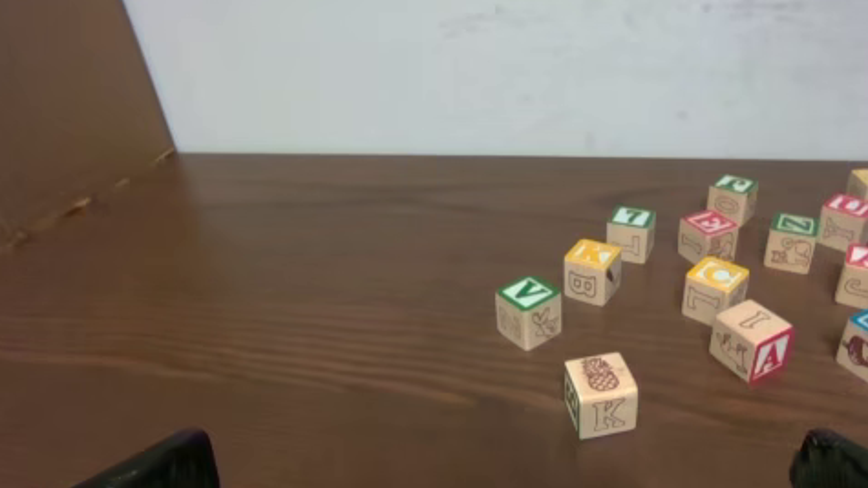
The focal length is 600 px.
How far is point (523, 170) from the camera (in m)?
0.59
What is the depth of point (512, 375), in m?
0.35
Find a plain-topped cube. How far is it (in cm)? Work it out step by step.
Position in the image: (598, 381)
Endpoints: (594, 357), (608, 433)
Span in pixels = √((608 - 594)² + (433 - 357)²) = 77 px
Real span ≈ 3.8 cm
Depth = focal length × real span / span in pixels = 600 × 3.8 / 77 = 29.6 cm
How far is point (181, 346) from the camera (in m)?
0.39
